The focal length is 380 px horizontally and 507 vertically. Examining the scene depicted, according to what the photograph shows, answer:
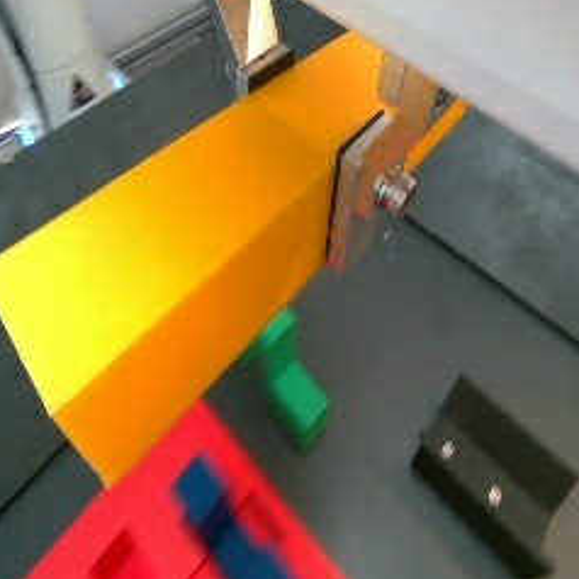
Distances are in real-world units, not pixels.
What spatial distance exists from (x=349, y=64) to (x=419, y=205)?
0.428 meters

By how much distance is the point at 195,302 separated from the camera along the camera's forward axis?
9.7 centimetres

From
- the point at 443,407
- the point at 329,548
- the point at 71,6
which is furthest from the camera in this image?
the point at 71,6

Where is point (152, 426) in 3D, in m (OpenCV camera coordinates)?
(-0.039, 0.029, 0.107)

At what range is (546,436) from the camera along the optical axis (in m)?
0.411

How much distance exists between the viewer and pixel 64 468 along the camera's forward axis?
385 mm

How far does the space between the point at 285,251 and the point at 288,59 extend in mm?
64

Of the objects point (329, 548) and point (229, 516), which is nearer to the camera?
point (229, 516)

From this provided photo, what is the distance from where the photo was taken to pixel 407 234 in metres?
0.548

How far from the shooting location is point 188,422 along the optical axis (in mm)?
353

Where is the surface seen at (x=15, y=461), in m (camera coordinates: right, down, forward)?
(-0.270, 0.127, 0.366)

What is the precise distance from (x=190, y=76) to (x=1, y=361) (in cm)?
31.3

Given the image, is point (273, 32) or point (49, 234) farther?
point (273, 32)

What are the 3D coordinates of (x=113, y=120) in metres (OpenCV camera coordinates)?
(-0.195, -0.141, 0.414)

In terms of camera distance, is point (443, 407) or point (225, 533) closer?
point (225, 533)

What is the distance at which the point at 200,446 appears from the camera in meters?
0.343

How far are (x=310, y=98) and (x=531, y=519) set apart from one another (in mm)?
383

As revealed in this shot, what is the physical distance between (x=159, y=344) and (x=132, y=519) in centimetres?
27.6

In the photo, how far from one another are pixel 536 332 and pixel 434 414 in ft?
0.550

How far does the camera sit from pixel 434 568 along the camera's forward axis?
1.152 feet

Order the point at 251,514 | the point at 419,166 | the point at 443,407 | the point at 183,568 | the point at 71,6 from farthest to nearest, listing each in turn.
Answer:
the point at 419,166
the point at 71,6
the point at 443,407
the point at 251,514
the point at 183,568

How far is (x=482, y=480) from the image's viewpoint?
0.382m

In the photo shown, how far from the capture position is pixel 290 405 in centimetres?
37.6
